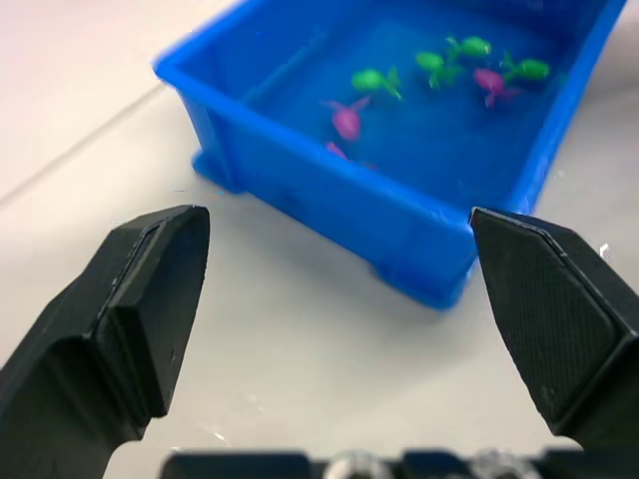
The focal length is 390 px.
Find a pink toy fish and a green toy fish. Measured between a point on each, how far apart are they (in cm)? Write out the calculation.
Pink toy fish: at (346, 122), depth ≈ 25.9 cm
Green toy fish: at (529, 69), depth ≈ 27.5 cm
Gap across the image ≈ 13.8 cm
Depth gap = 27.5 − 25.9 = 1.6 cm
Straight-line distance = √(gap across the image² + depth gap²) = √(13.8² + 1.6²) = 13.9 cm
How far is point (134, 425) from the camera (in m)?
0.07
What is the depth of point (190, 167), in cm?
26.4
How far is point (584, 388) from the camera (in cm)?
6.2
